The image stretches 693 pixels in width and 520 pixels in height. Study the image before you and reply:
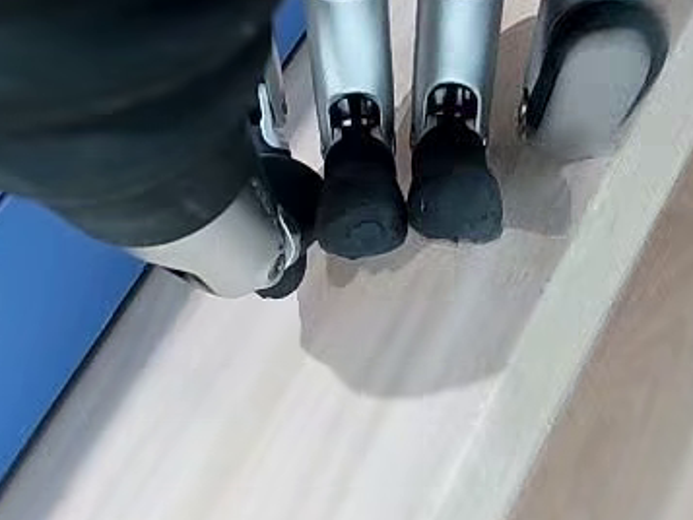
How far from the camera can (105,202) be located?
0.202 ft

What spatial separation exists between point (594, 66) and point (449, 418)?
0.056 metres

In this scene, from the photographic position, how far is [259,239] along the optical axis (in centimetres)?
8.6

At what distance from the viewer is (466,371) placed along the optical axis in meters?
0.088

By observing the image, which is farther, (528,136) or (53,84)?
(528,136)

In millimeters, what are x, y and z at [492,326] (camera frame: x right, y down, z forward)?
(21, 10, 90)

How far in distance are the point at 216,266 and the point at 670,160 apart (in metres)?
0.073

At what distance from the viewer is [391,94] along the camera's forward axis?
0.106m

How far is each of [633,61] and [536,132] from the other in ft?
0.055

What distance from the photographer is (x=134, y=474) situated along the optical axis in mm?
135

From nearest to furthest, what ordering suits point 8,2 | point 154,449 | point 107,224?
point 8,2 < point 107,224 < point 154,449

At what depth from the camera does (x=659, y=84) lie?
0.344 feet

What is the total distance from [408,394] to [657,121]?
57mm

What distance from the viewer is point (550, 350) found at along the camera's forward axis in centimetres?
8.9

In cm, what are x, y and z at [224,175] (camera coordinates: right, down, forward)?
(-1.4, -1.0, 6.9)

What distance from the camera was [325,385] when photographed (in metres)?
0.102

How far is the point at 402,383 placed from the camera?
0.307 ft

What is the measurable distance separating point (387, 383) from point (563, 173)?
0.140 ft

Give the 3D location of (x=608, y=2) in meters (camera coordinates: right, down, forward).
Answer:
(0.038, -0.037, 0.089)

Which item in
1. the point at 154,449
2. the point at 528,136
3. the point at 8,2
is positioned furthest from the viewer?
the point at 154,449

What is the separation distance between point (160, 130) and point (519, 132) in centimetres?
7.2

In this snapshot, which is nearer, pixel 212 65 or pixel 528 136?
pixel 212 65

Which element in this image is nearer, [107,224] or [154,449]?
[107,224]
